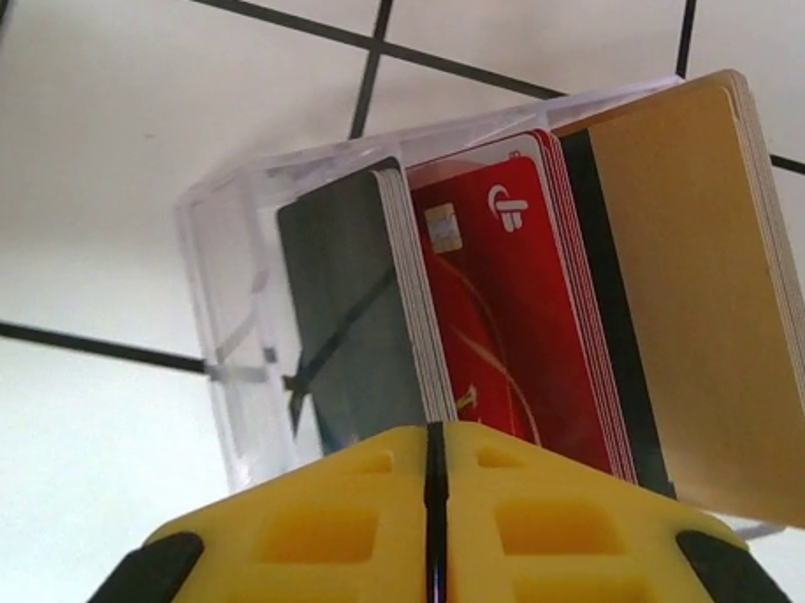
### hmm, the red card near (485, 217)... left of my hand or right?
Right

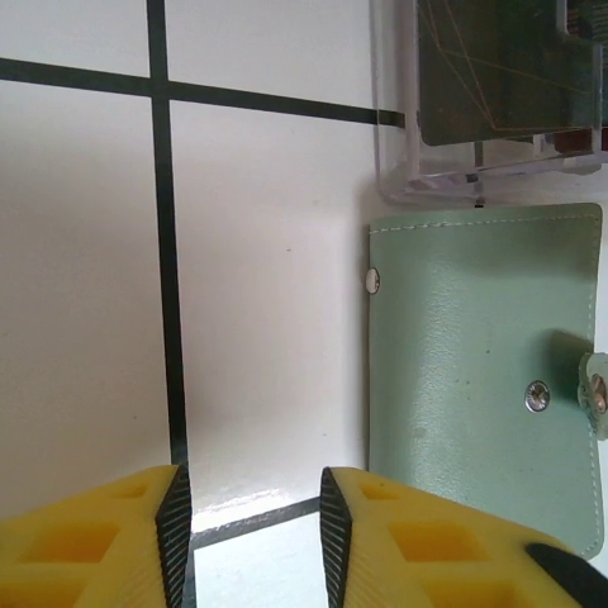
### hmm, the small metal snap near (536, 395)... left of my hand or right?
Right

